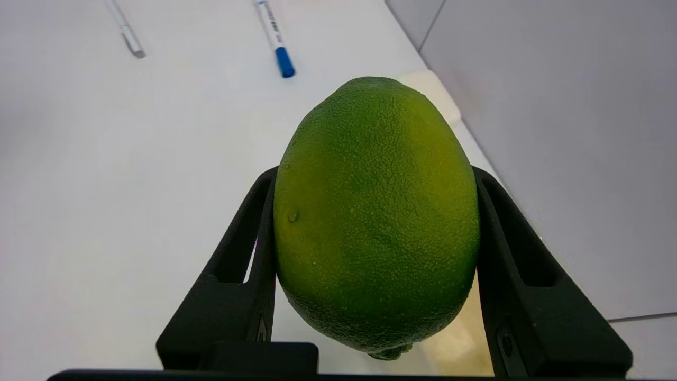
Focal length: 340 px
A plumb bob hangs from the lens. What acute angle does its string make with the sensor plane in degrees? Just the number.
61

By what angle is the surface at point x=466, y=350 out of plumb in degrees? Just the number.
82

